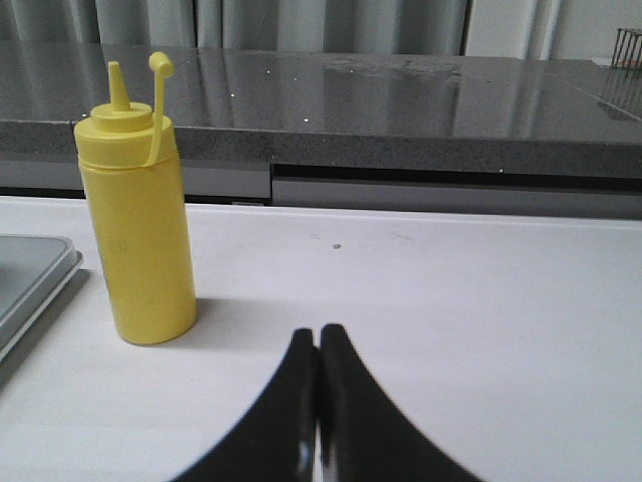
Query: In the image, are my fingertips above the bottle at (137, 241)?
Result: No.
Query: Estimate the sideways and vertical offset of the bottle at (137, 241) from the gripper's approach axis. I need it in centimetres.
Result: Move 12.4 cm left and 5.3 cm down.
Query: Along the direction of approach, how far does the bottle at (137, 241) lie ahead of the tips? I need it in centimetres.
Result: 20.8 cm.
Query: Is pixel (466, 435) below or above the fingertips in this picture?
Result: In the picture, pixel (466, 435) is below the fingertips.
